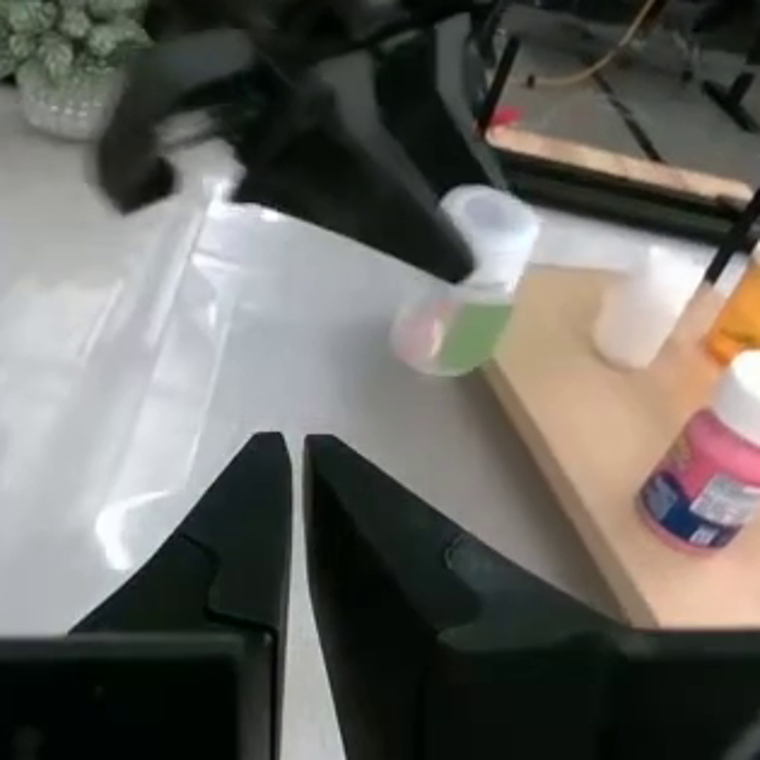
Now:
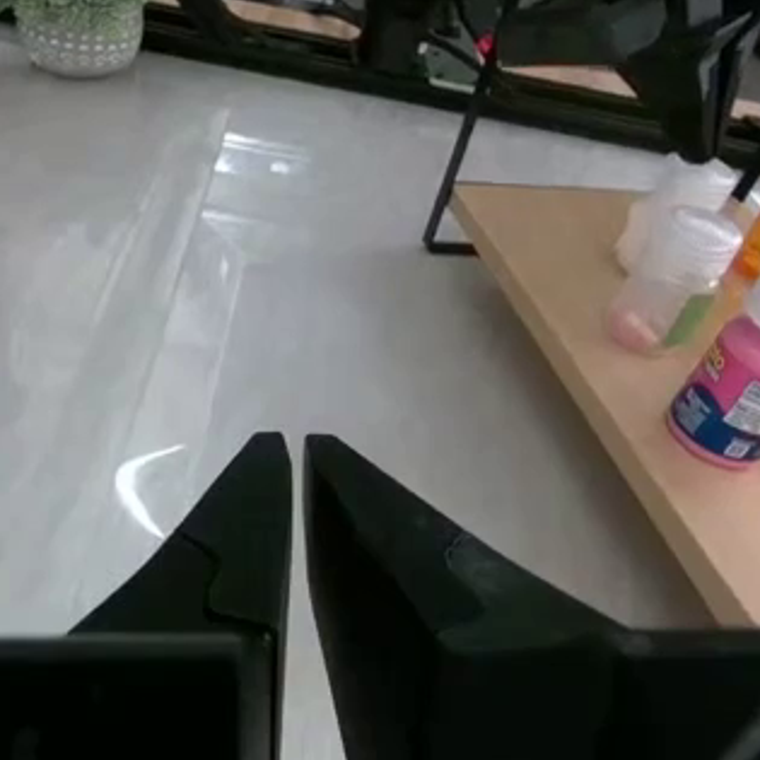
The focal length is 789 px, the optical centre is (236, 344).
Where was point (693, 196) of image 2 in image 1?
[667, 279]
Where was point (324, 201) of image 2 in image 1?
[311, 271]
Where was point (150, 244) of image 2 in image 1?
[141, 310]
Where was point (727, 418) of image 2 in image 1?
[693, 507]
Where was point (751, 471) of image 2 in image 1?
[716, 557]
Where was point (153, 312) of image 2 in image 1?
[141, 379]
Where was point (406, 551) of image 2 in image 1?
on the gripper
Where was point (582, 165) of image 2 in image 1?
[562, 240]
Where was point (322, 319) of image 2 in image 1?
[306, 390]
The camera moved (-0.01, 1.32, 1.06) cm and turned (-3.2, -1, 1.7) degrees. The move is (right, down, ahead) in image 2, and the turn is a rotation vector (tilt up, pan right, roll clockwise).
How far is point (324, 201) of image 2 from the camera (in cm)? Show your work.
In image 1: (311, 271)
Lens distortion: small
Without the rotation = (311, 271) rotated by (3.2, 1, -1.7) degrees = (323, 224)
Shift in y = 224 − 201 = 23 px
Pixels from centre = 224 − 344 = -120 px
Depth = (focal length × move down − pixels from centre × move ahead) / shift = (789 × 1.32 − (-120) × 1.06) / 23 = (1041.48 − (-127.2)) / 23 = 1168.68 / 23 = 50.8 cm
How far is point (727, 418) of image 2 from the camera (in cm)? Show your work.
In image 1: (693, 507)
Lens distortion: small
Without the rotation = (693, 507) rotated by (3.2, 1, -1.7) degrees = (711, 449)
Shift in y = 449 − 418 = 31 px
Pixels from centre = 449 − 344 = 105 px
Depth = (focal length × move down − pixels from centre × move ahead) / shift = (789 × 1.32 − 105 × 1.06) / 31 = (1041.48 − 111.3) / 31 = 930.18 / 31 = 30.0 cm
